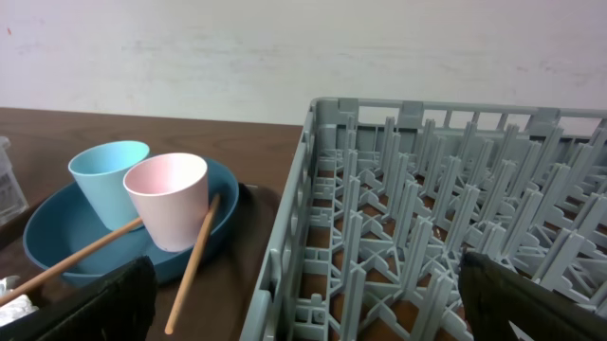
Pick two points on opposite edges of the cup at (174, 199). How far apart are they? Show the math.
Physical size ≈ 6.7 cm
Endpoints: (141, 217), (207, 183)
Apparent size = √((207 − 141)² + (217 − 183)²) = 74 px
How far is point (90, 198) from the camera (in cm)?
31.3
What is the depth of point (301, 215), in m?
0.290
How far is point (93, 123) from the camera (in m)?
0.629
